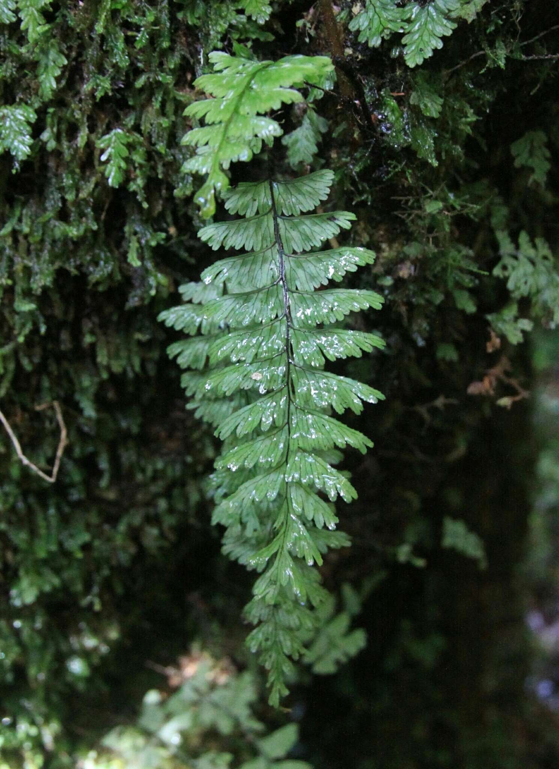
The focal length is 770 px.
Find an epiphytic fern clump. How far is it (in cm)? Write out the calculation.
Pixel: (277, 394)
Edges: (274, 182), (277, 697)
Apparent span = sqrt((277 - 274)**2 + (697 - 182)**2) = 515 px
Actual span ~ 16.0 cm
Distance = focal length * actual span / apparent span = 770 * 16.0 / 515 = 23.9 cm
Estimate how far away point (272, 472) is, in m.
0.237
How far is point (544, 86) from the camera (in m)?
0.271
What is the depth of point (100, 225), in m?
0.277
